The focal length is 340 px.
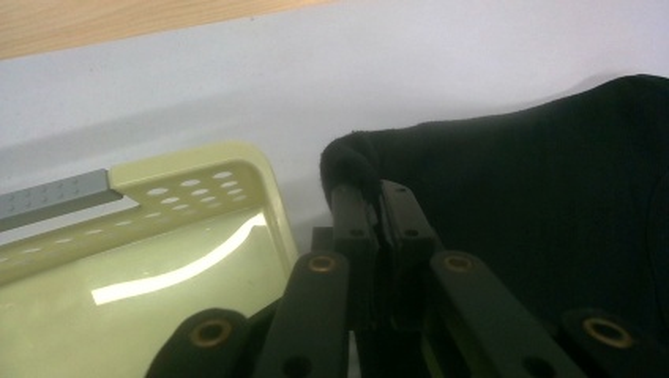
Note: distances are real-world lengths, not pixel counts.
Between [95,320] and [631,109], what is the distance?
15.80 inches

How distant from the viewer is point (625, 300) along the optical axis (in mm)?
225

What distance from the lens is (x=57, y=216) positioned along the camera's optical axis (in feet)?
0.520

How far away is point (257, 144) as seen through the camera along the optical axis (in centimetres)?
24.0

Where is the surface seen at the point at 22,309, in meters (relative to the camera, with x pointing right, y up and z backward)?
(-0.186, -0.072, -0.203)

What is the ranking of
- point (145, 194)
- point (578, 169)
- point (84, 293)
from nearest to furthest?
point (145, 194) < point (84, 293) < point (578, 169)

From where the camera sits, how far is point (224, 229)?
225 millimetres

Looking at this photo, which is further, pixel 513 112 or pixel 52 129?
pixel 513 112

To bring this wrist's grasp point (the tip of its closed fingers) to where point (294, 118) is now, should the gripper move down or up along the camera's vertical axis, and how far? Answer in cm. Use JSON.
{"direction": "up", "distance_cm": 5.8}

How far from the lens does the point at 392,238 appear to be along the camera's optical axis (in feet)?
0.273

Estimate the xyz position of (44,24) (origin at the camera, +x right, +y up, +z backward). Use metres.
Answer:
(-0.219, 0.125, -0.258)

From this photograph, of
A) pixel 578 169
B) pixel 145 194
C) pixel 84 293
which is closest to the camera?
pixel 145 194

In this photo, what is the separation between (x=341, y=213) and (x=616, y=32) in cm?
34.9

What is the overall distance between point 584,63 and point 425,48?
0.459 feet

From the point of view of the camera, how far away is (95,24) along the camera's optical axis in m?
0.263

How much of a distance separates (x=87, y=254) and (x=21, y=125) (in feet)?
0.325

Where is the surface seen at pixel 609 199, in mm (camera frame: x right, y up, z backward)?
(196, -7, -242)

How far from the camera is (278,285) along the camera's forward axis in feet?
0.730

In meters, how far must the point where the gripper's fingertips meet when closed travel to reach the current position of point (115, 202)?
0.122

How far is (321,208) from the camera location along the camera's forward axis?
23.7 centimetres

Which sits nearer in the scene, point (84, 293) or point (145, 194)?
point (145, 194)

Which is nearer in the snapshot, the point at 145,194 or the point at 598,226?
the point at 145,194

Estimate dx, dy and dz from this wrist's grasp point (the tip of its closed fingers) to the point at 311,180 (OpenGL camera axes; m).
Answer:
(-0.026, 0.014, -0.126)

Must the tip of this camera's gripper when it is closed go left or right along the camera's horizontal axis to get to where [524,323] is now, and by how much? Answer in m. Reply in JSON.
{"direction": "right", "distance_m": 0.021}

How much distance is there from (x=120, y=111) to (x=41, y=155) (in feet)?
0.182

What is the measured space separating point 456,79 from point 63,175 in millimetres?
287

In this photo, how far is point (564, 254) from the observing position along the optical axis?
0.228m
